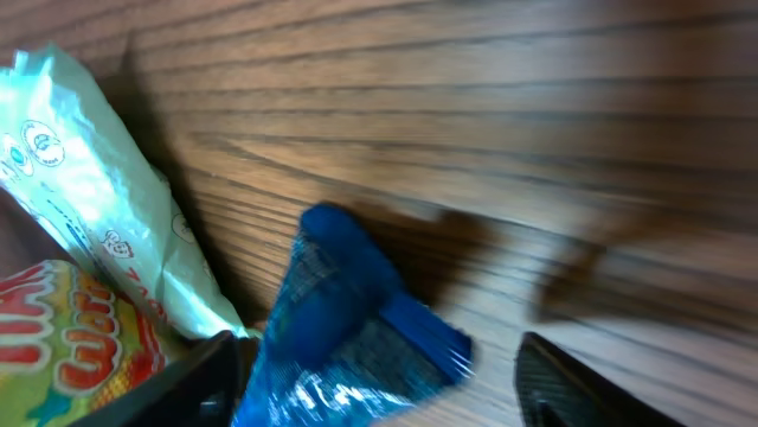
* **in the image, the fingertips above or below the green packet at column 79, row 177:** below
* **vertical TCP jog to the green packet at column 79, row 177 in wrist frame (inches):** up 1.2
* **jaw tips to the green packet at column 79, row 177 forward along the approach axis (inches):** 1.6
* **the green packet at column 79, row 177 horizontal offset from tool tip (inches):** left 3.7
